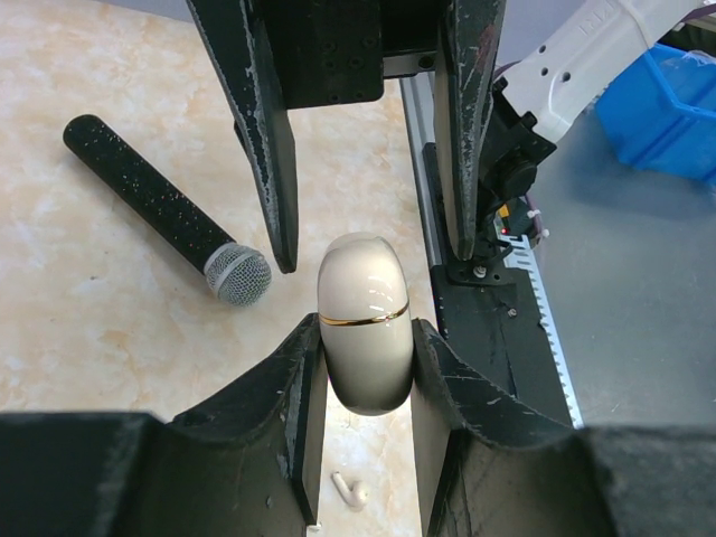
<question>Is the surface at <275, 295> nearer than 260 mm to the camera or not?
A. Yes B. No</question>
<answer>B. No</answer>
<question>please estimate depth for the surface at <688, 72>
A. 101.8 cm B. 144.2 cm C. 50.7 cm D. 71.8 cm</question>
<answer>D. 71.8 cm</answer>
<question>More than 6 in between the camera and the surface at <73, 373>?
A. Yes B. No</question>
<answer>A. Yes</answer>
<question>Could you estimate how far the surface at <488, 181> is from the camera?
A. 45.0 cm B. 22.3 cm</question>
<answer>A. 45.0 cm</answer>
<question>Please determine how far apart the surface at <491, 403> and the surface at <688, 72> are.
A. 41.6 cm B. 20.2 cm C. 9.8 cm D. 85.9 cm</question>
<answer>D. 85.9 cm</answer>
